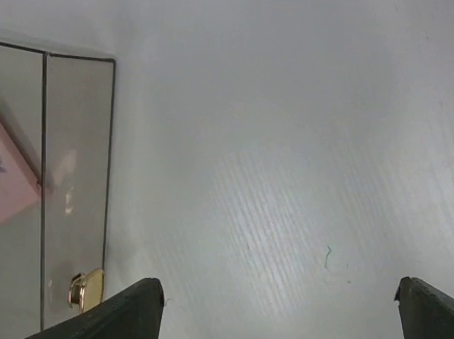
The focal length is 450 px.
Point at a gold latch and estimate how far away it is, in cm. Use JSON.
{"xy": [88, 283], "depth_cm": 31.8}
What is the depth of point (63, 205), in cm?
28.8
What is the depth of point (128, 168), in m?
0.33
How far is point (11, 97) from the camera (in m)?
0.33
